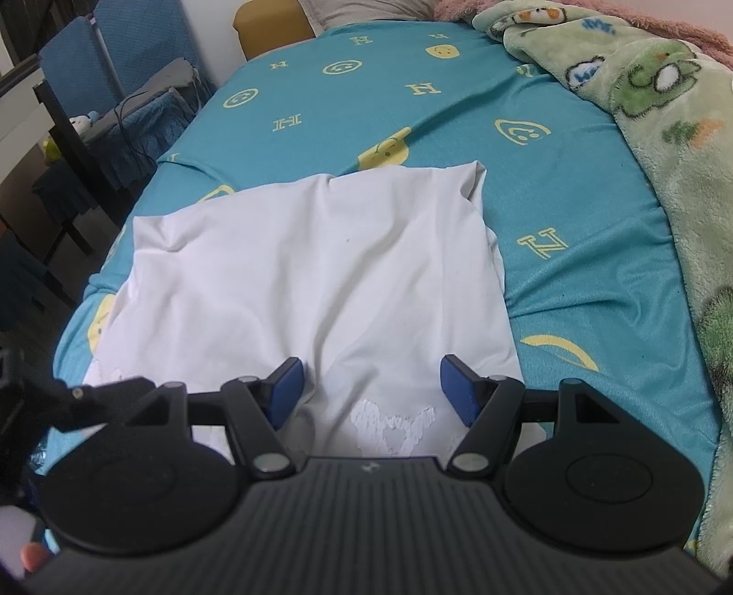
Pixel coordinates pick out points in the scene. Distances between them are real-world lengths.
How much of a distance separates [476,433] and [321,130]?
398mm

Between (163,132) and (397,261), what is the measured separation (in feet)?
3.167

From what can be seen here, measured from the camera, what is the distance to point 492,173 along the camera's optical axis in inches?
11.98

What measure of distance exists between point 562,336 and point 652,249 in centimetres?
14.0

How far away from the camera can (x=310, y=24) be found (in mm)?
758

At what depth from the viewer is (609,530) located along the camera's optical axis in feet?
0.106

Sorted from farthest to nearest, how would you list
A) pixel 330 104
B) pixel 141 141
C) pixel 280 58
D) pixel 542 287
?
1. pixel 141 141
2. pixel 280 58
3. pixel 330 104
4. pixel 542 287

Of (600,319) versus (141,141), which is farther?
(141,141)

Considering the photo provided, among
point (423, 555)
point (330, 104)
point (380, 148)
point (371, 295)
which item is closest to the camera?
point (423, 555)

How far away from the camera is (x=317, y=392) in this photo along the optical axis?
143 mm

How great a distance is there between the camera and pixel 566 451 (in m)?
0.054

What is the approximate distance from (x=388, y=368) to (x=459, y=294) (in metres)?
0.048

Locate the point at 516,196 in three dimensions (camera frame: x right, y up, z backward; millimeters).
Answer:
(129, 78, -280)

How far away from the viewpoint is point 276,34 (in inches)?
31.61

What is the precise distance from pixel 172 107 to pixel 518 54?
2.915 ft

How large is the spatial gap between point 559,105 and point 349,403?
471 millimetres

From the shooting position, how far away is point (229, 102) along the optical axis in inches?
21.33

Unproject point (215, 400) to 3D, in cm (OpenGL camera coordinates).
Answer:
(-4.5, -3.4, -8.6)

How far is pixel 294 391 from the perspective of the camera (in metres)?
0.123

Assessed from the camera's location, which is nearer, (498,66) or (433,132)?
(433,132)

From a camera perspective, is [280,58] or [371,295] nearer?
[371,295]

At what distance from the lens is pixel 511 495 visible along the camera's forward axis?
46 millimetres

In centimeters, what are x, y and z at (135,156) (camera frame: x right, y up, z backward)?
(-72.5, 39.0, -80.3)
